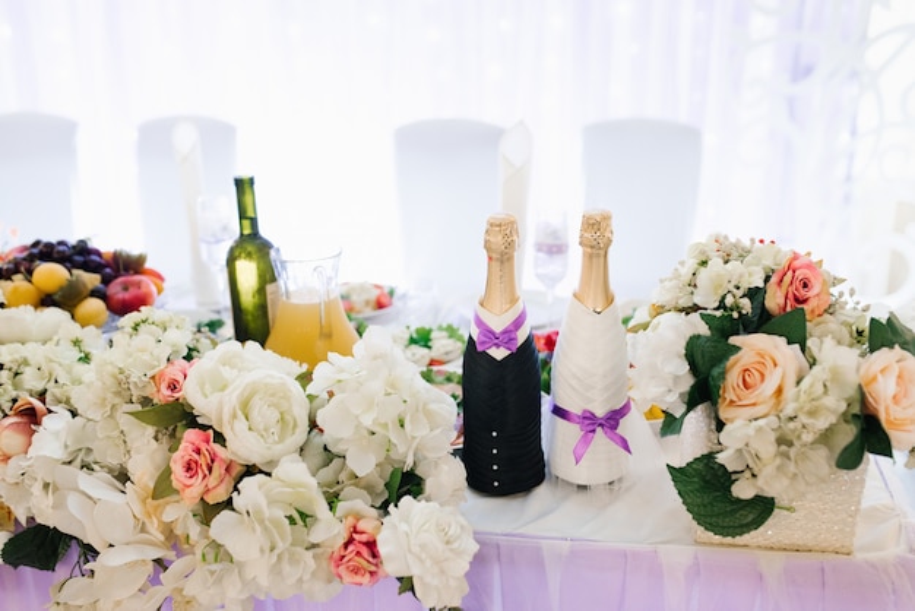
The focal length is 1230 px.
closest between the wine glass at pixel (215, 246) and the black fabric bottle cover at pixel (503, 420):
the black fabric bottle cover
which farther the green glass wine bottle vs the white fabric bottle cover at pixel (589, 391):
the green glass wine bottle
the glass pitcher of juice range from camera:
1.5 meters
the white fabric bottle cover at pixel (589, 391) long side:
0.2 meters
